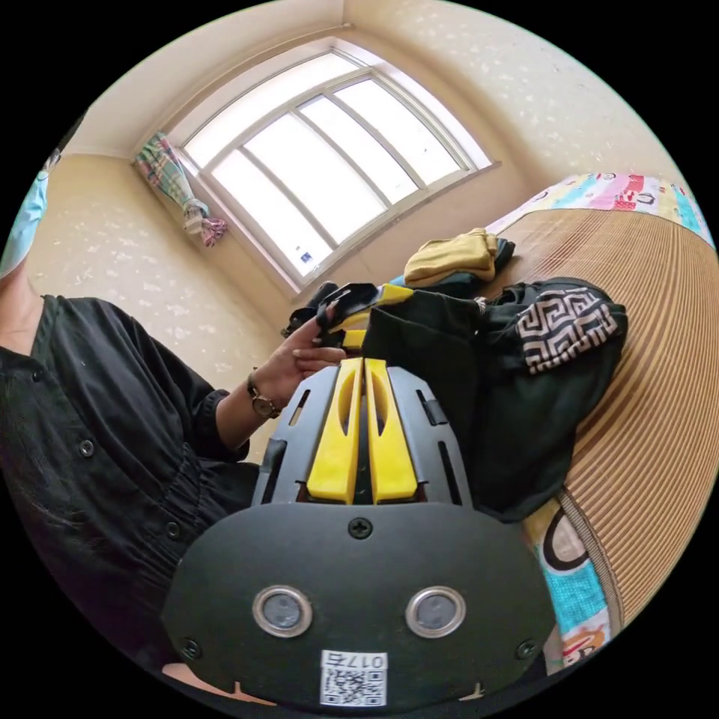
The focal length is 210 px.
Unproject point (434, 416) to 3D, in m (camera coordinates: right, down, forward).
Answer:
(0.032, 0.021, 0.081)

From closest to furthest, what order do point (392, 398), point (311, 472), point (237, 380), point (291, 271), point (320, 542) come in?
1. point (320, 542)
2. point (311, 472)
3. point (392, 398)
4. point (237, 380)
5. point (291, 271)

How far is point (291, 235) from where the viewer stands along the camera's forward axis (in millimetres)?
1272

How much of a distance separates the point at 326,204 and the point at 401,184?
0.551 m

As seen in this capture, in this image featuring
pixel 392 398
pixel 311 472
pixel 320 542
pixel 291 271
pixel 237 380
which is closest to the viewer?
pixel 320 542

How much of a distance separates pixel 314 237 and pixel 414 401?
5.076ft

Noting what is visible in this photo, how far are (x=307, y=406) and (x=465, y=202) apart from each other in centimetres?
163.6

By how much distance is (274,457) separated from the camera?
0.068m

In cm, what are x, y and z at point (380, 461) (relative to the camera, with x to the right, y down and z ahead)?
(0.8, 3.2, 6.7)

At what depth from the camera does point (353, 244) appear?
4.045ft

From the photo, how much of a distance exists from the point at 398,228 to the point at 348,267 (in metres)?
0.420

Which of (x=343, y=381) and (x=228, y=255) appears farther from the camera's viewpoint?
(x=228, y=255)

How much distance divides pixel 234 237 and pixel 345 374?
160.6 centimetres

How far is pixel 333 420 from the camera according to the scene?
8.2 centimetres

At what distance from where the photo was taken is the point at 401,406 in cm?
8.7

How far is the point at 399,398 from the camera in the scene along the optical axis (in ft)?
0.298

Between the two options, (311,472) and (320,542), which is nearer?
(320,542)

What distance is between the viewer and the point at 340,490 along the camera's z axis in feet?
0.191

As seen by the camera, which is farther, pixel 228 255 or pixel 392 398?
pixel 228 255

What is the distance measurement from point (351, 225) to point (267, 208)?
0.641 m

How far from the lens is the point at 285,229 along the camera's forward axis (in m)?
1.251

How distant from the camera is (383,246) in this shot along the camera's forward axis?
1.218 metres

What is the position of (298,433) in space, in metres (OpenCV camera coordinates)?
(-0.023, 0.025, 0.076)
